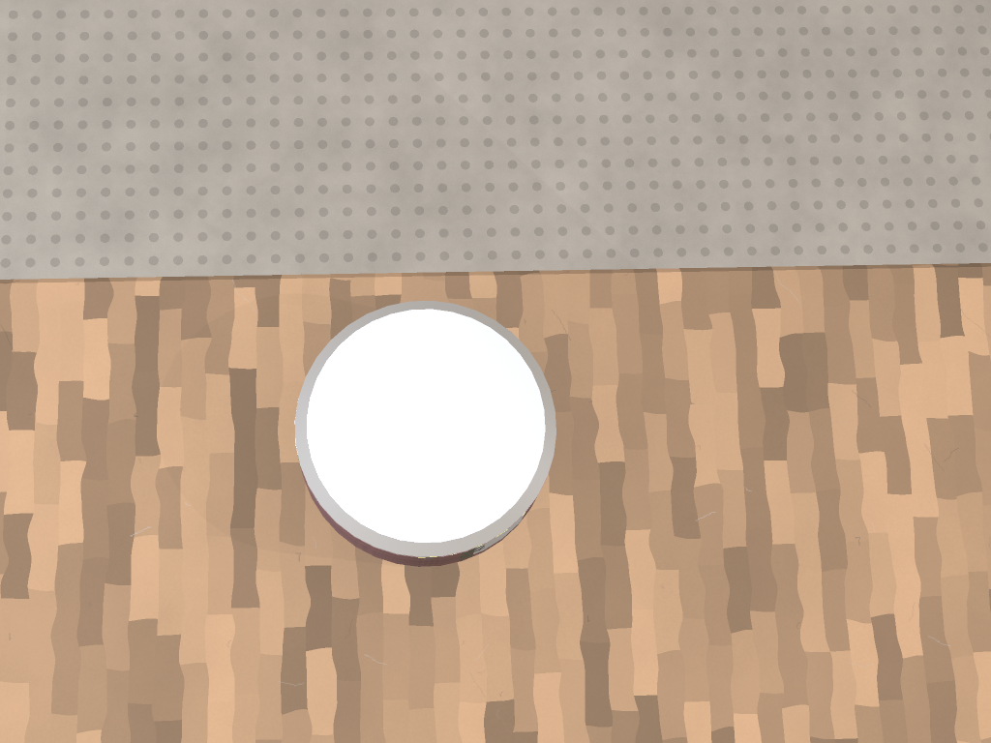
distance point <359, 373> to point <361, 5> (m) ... 1.012
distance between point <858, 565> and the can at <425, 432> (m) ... 0.158
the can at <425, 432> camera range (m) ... 0.542
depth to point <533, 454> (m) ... 0.543
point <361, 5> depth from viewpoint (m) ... 1.500
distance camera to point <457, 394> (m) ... 0.545
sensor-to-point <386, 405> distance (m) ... 0.543
